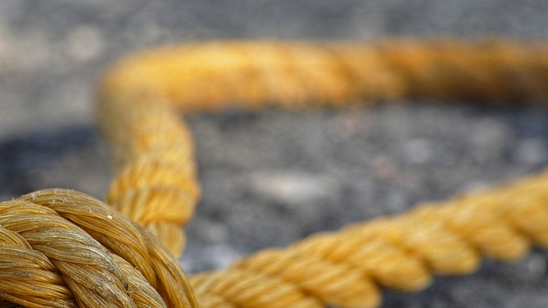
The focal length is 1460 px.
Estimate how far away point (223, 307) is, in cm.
26.6
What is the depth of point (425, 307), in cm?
31.2
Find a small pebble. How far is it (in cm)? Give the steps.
Pixel: (292, 187)
Edge pixels: (250, 185), (337, 189)
Apparent size = √((337 − 250)² + (189 − 185)²) = 87 px
Actual size ≈ 2.2 cm
Depth = focal length × actual size ÷ apparent size = 1460 × 2.2 ÷ 87 = 36.9 cm
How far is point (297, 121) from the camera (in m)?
0.407
